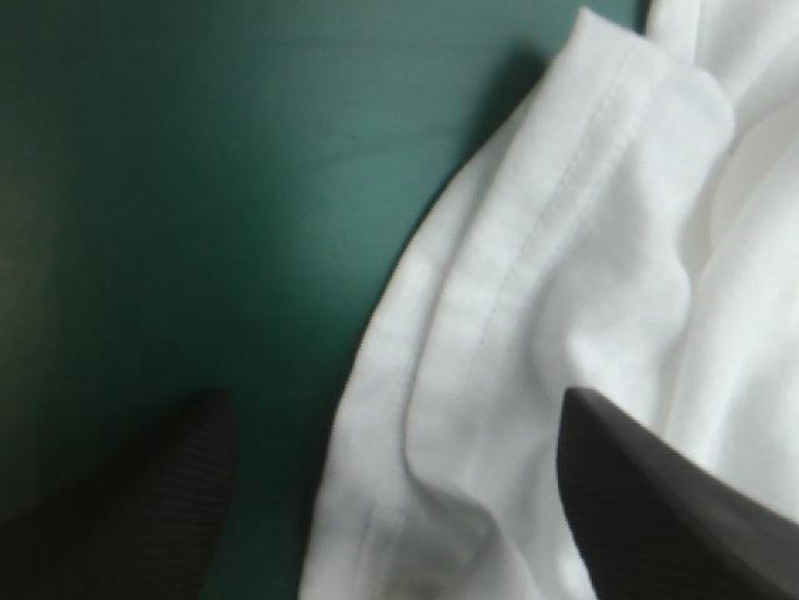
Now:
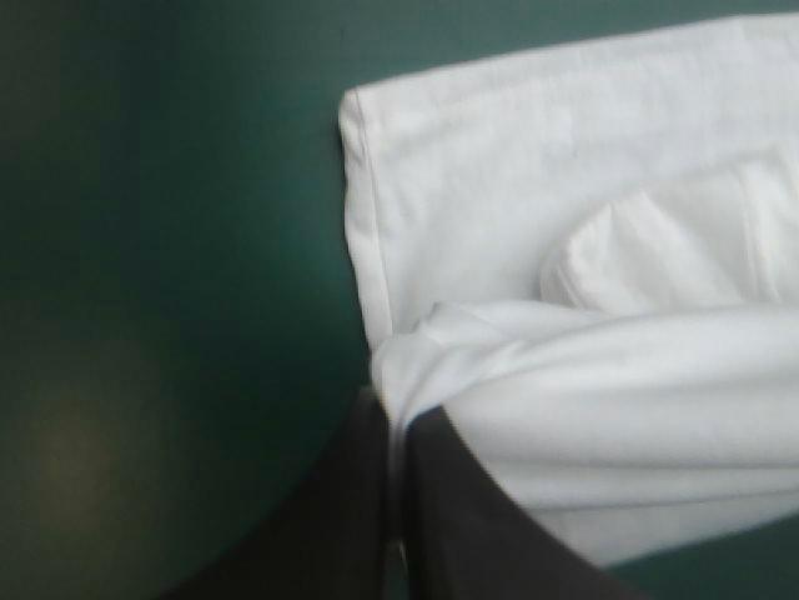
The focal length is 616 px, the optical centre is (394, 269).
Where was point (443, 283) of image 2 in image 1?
[730, 404]
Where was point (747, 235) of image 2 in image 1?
out of view
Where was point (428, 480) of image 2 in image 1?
on the gripper
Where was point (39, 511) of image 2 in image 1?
out of view
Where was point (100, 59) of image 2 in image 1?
out of view
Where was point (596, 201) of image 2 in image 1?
out of view
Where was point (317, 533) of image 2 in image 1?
on the gripper
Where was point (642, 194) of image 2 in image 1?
out of view
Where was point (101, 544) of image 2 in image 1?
out of view
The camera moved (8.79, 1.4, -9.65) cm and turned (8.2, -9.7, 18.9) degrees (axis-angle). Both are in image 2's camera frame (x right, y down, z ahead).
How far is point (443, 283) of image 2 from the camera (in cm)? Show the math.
Match in image 1: (730, 404)
Lens distortion: small
Corrected for the turn = (730, 404) rotated by (-8.2, 9.7, -18.9) degrees = (940, 366)
Shift in x = 940 - 443 = 497 px
Pixels from centre = 940 - 394 = 546 px
Depth = (focal length * move right - pixels from centre * move ahead) / shift = (616 * 8.79 - 546 * (-9.65)) / 497 = (5414.64 - (-5268.9)) / 497 = 10683.54 / 497 = 21.5 cm
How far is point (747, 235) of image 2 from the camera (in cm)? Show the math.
Match in image 1: out of view, so can't triangulate
Estimated depth ≈ 20.6 cm
